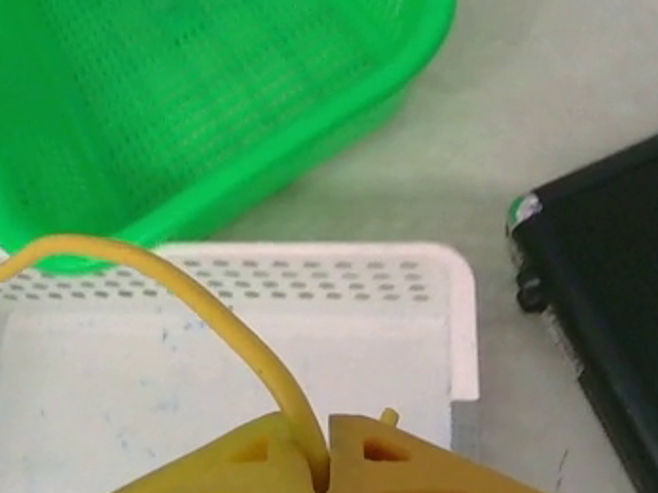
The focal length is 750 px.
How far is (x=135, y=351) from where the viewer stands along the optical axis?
0.425 m

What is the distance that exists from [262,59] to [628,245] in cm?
25.5

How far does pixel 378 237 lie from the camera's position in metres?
0.417

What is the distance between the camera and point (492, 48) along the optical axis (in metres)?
0.439

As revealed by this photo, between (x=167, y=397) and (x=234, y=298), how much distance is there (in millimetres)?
66

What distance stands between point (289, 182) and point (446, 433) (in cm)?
15.8

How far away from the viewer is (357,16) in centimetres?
45.8

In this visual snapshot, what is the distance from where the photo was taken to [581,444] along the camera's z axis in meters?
0.361

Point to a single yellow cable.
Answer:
[148, 268]

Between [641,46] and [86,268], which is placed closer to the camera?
[86,268]

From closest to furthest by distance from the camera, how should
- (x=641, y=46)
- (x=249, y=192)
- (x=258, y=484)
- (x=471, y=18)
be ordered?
1. (x=258, y=484)
2. (x=249, y=192)
3. (x=641, y=46)
4. (x=471, y=18)

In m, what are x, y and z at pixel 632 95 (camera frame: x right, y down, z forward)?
(0.168, -0.084, 0.410)

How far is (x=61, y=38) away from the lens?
0.512 metres

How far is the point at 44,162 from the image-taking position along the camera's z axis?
42.1 cm

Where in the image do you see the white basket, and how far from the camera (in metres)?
(281, 268), 0.355 metres

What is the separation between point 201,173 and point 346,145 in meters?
0.094

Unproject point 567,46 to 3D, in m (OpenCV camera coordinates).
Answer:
(0.139, -0.117, 0.429)

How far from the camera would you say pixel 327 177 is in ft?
1.432

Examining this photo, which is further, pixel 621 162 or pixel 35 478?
pixel 35 478
